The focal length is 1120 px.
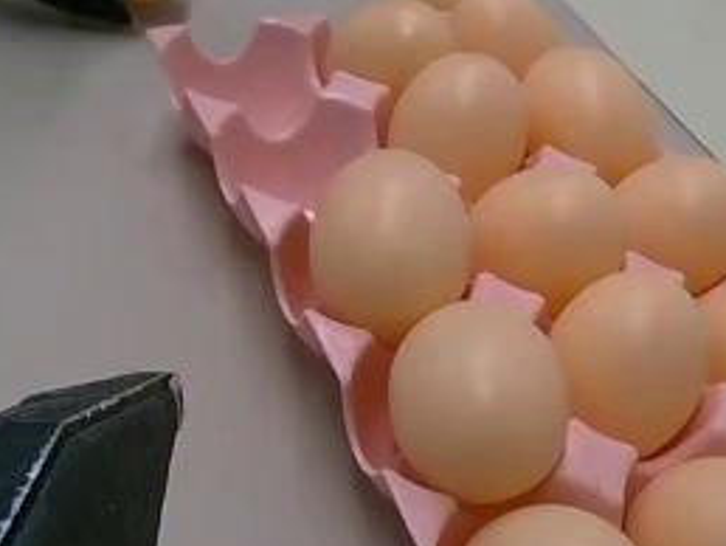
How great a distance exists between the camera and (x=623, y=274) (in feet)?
0.888

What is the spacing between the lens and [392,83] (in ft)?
1.100

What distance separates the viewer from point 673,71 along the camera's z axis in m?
0.460

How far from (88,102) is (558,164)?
0.150m

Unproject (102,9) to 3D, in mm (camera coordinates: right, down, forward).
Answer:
(-86, -88, 387)

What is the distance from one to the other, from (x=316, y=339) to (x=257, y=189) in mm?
76

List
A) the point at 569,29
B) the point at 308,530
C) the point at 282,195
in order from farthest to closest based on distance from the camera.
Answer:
the point at 569,29 > the point at 282,195 > the point at 308,530

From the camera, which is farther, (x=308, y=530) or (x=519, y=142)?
(x=519, y=142)

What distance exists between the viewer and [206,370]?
0.287m

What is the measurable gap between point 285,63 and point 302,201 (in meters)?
0.055

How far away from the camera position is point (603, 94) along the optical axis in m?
0.335

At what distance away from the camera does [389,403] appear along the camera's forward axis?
23.8 cm

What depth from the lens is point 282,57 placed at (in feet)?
1.160

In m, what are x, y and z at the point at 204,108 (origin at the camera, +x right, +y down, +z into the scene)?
(-0.044, -0.046, 0.321)

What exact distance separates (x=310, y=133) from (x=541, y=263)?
8.6cm

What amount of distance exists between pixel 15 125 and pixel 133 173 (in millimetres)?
39

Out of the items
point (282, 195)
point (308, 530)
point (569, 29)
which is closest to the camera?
point (308, 530)

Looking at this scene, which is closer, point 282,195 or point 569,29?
point 282,195

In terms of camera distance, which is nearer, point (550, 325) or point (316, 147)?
point (550, 325)

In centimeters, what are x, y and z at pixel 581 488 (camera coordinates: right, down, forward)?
(4.7, 4.6, 23.2)

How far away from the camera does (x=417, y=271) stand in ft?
0.842

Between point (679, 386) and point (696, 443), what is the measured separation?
0.015 meters

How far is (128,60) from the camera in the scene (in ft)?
1.260
